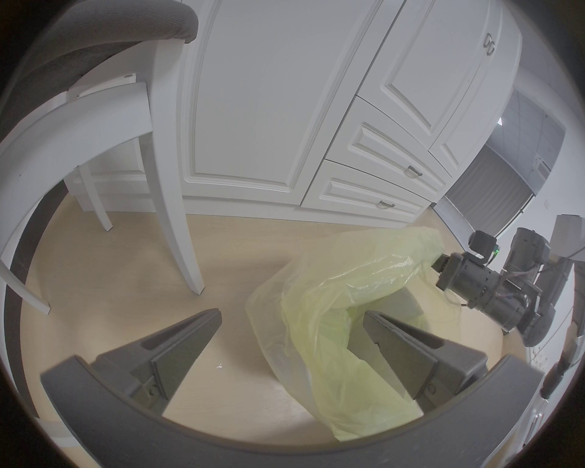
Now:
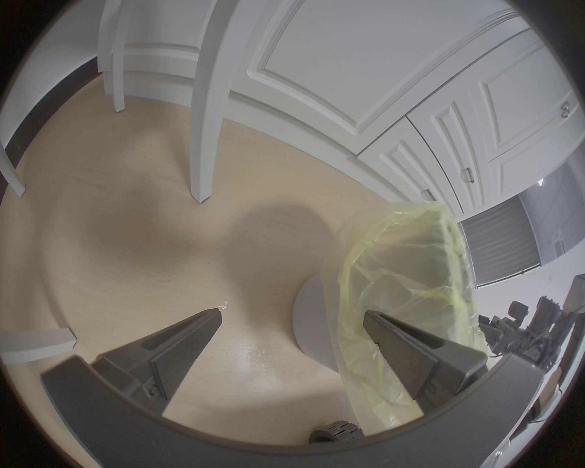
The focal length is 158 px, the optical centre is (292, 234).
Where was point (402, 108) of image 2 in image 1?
[318, 155]
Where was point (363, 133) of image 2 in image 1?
[296, 187]
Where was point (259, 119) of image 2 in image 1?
[210, 208]
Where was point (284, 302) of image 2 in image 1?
[265, 352]
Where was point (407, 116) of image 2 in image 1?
[325, 158]
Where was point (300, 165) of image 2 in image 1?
[255, 232]
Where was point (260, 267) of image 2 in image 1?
[240, 331]
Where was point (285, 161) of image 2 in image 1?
[241, 234]
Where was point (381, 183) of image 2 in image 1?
[335, 215]
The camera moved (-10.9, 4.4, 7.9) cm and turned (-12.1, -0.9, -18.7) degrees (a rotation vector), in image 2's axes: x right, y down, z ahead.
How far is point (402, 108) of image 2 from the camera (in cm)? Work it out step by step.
In image 1: (318, 155)
Lens distortion: too large to triangulate
Depth by eye ≈ 26.3 cm
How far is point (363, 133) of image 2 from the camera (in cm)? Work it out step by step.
In image 1: (296, 187)
Lens distortion: too large to triangulate
Depth by eye ≈ 35.1 cm
